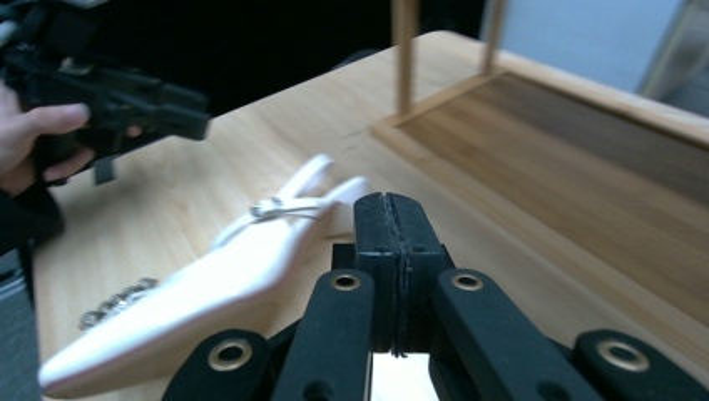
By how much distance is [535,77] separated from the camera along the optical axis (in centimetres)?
43.5

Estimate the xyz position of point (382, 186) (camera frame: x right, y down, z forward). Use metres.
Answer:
(0.027, -0.014, 0.337)

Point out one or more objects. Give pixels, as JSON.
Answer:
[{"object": "white shoe", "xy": [208, 276]}]

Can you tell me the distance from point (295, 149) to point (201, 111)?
0.099 m

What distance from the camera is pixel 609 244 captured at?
26.4cm

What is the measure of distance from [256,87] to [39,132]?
0.665 meters

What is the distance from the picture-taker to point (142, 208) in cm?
34.6

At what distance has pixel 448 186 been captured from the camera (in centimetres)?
32.3

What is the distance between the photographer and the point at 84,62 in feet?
0.934

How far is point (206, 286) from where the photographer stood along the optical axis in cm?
21.7

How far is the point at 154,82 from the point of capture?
12.86 inches

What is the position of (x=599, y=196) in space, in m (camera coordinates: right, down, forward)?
(0.204, -0.004, 0.298)

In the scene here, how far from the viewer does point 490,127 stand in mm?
375

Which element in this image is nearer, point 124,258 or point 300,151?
point 124,258

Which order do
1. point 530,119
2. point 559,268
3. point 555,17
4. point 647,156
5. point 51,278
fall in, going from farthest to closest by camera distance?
point 555,17 → point 530,119 → point 647,156 → point 51,278 → point 559,268

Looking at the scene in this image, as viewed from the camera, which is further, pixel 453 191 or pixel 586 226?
pixel 453 191

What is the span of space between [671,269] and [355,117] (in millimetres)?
313

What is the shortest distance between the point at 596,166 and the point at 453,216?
0.141m
